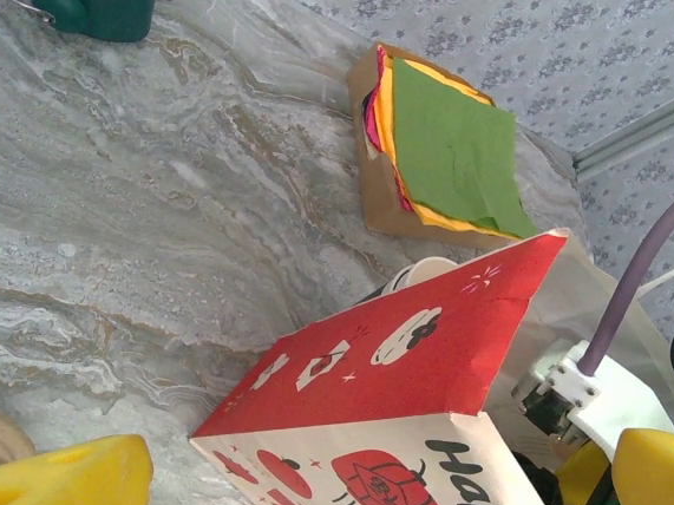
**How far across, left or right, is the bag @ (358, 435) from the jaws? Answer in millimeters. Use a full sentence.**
The left/right displacement of the bag @ (358, 435) relative to the tool tip is 8 mm left.

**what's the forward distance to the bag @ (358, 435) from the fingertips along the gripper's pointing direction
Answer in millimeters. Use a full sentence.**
Depth-wise, along the approach, the bag @ (358, 435) lies in front of the fingers by 66 mm.

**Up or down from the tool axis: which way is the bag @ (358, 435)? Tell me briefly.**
Shift down.

